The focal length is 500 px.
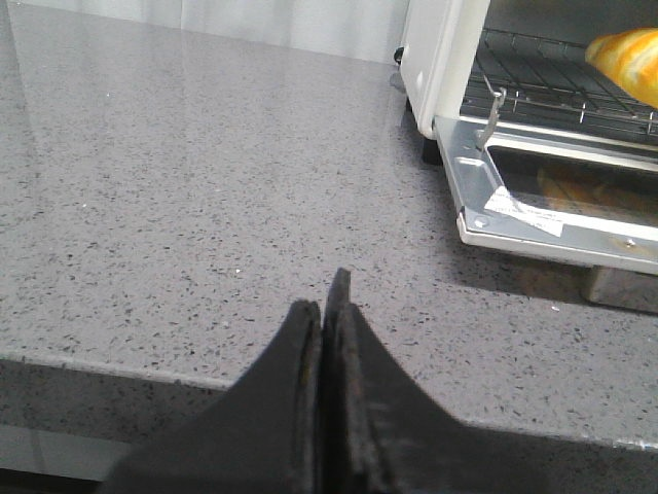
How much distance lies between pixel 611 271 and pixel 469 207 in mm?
73

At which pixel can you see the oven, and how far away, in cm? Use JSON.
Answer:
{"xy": [437, 62], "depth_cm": 35.8}

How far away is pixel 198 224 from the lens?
27.4cm

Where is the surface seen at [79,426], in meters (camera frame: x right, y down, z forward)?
(-0.093, 0.075, 0.189)

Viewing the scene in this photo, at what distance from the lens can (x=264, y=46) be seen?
71.5 cm

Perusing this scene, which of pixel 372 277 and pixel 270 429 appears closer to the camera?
pixel 270 429

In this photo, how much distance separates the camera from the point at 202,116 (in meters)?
0.424

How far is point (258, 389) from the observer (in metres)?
0.076

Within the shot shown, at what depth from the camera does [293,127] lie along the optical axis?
1.432ft

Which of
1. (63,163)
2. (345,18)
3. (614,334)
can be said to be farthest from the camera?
(345,18)

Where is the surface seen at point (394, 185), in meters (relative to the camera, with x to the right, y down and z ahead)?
(0.045, -0.027, 0.356)

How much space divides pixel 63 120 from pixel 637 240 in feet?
1.246

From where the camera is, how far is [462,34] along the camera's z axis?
343mm

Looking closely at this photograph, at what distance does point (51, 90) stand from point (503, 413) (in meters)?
0.425

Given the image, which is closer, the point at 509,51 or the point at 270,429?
the point at 270,429

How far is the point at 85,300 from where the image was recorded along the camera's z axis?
211mm

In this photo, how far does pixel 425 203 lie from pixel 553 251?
0.351 ft

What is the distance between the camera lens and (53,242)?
24.2cm
